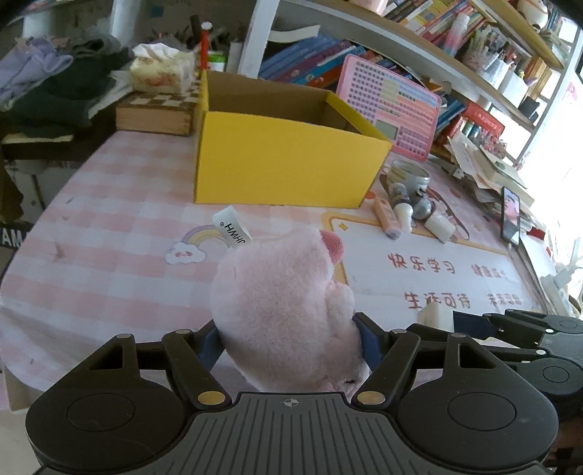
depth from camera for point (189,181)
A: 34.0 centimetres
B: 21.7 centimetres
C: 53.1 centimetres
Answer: A
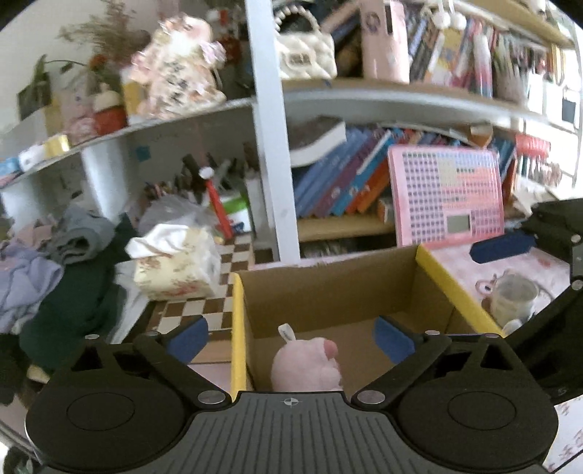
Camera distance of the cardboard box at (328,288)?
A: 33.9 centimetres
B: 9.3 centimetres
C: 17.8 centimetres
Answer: A
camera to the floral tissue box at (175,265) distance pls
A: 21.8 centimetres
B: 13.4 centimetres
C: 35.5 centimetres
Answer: C
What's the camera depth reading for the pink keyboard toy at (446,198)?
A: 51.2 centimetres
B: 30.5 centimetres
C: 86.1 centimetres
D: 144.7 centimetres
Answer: A
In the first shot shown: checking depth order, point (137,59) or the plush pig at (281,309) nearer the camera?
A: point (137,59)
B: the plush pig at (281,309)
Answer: B
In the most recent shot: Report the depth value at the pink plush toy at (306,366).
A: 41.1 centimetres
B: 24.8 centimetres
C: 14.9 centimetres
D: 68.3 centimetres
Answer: B
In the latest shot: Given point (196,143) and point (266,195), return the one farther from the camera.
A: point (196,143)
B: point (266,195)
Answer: A
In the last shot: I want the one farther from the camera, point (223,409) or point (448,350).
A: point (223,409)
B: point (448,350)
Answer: B
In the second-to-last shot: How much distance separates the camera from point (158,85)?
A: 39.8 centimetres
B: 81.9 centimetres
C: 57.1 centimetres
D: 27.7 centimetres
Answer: A
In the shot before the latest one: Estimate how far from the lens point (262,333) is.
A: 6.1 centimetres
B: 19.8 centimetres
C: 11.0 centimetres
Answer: C
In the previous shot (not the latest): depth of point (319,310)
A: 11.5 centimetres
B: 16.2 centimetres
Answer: A
